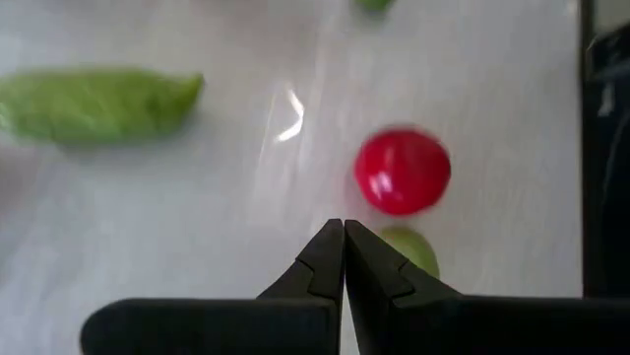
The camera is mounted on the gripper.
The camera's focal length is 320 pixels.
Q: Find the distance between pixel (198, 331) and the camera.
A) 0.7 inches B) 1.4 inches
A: B
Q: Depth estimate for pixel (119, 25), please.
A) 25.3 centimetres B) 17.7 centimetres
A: A
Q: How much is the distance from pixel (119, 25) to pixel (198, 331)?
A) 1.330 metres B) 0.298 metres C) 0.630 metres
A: B
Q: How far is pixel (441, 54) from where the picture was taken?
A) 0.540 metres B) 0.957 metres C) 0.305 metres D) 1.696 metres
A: C
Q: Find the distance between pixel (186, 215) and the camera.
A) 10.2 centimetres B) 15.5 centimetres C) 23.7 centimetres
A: C
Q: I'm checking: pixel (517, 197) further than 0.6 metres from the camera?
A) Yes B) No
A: B
